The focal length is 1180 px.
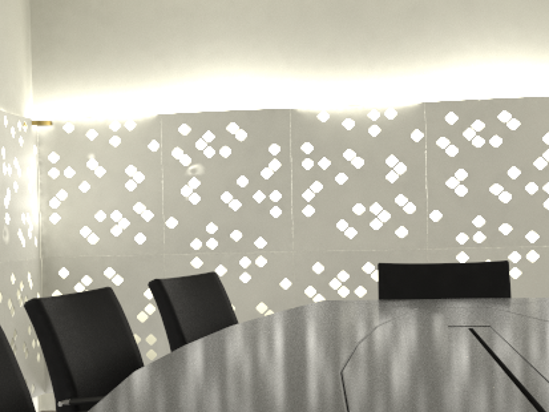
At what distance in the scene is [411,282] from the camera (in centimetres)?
389

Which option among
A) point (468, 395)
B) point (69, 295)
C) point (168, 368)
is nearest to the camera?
point (468, 395)

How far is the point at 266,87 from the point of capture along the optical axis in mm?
5574

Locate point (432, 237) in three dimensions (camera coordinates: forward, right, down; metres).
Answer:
(5.37, 0.70, 0.14)

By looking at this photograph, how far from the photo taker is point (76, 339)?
255 centimetres

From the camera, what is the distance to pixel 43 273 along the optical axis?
217 inches

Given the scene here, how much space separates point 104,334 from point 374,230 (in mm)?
2810

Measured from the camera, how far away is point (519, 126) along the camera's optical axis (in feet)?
17.5

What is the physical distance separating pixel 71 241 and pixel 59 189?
0.83 ft

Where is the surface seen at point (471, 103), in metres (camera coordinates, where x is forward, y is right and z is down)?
(5.34, 0.85, -0.45)

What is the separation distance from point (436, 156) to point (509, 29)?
0.67 meters

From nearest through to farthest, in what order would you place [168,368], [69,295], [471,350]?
[168,368], [471,350], [69,295]

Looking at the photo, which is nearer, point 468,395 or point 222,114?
point 468,395

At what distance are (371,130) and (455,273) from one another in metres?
1.73

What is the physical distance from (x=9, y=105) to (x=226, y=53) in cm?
105

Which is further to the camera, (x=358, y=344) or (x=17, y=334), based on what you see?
(x=17, y=334)

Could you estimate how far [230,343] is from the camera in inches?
94.8

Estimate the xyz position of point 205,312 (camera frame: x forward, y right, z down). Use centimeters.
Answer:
(338, -20, 31)

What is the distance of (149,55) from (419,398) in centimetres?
416

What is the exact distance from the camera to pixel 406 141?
17.7 feet

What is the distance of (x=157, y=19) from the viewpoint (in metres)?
5.62

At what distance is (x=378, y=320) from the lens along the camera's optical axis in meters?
2.88

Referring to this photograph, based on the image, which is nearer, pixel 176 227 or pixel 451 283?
pixel 451 283
